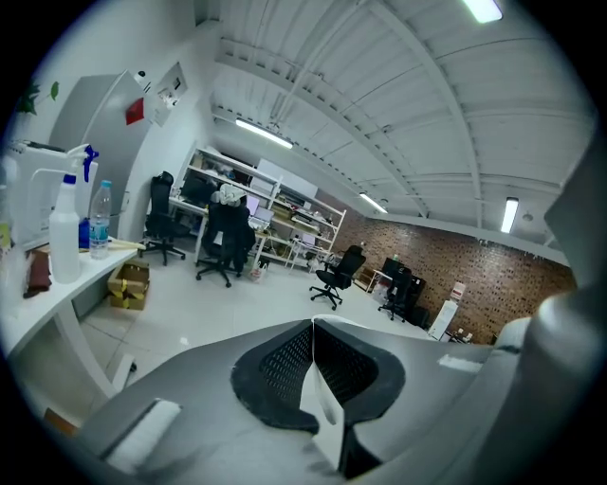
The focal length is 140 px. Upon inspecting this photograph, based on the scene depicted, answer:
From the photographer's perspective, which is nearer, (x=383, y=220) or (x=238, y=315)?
(x=238, y=315)

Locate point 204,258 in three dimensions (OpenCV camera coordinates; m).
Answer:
(-1.612, 0.187, 1.976)

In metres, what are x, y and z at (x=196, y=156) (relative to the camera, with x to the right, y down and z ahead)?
(-2.188, -1.790, 2.160)

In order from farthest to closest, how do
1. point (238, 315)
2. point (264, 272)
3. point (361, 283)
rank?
point (361, 283) → point (264, 272) → point (238, 315)

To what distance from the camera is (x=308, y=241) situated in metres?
3.267

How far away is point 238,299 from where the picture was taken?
1.513 m

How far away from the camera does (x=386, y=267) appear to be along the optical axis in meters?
3.584

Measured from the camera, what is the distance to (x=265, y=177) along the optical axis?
2.875 metres

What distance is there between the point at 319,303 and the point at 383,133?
286.0 centimetres

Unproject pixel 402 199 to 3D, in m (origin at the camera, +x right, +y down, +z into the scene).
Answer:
(2.583, -1.269, 3.341)

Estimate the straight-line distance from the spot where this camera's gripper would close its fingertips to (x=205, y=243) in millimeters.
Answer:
1825

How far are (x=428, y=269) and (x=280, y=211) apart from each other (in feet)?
12.842

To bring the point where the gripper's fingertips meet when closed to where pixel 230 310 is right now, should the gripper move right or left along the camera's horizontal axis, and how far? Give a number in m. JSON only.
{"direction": "left", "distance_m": 0.778}

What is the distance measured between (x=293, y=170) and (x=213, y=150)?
202.9cm

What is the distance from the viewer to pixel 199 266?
5.811 ft

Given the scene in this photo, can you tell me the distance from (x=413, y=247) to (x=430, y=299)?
1455 mm

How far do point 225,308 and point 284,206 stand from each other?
2.453m

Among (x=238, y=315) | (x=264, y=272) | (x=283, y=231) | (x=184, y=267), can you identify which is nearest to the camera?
(x=238, y=315)

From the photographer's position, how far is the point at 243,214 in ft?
5.023

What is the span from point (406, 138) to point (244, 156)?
13.623 feet

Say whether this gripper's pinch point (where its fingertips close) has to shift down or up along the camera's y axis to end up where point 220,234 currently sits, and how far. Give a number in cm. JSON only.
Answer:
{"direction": "up", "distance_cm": 19.0}

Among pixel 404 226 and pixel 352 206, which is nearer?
pixel 404 226

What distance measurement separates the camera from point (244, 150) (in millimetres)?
3212

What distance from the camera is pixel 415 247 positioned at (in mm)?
3390

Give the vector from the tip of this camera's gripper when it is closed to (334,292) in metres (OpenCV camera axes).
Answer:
(0.579, 0.927, 2.827)

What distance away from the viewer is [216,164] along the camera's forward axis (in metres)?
2.824

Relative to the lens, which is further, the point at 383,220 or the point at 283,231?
the point at 383,220
